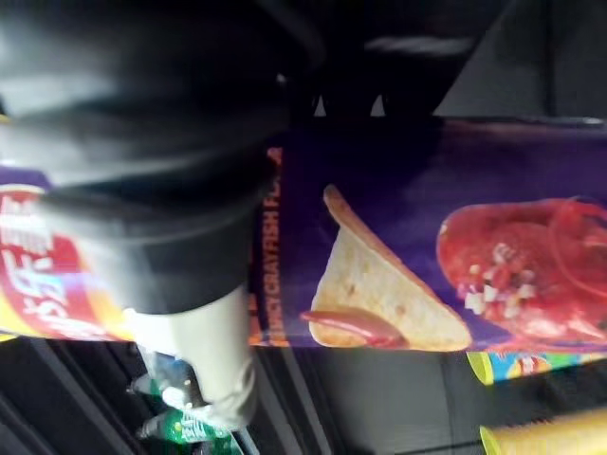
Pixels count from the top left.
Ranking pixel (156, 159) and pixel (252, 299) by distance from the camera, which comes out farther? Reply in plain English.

Between pixel (252, 299) and pixel (156, 159), the one that lies farther from the camera is pixel (252, 299).

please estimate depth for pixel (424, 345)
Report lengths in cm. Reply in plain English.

Pixel (424, 345) sits 8.1 centimeters from the camera.

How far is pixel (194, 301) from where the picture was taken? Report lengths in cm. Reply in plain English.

Pixel (194, 301) appears at a camera distance of 5.9 centimeters.

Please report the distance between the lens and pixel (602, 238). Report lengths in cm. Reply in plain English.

From the lens, pixel (602, 238) is about 6.8 centimeters away.

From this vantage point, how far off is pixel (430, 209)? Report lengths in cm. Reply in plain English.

Measured from the camera, pixel (430, 209) is 7.1 centimeters away.

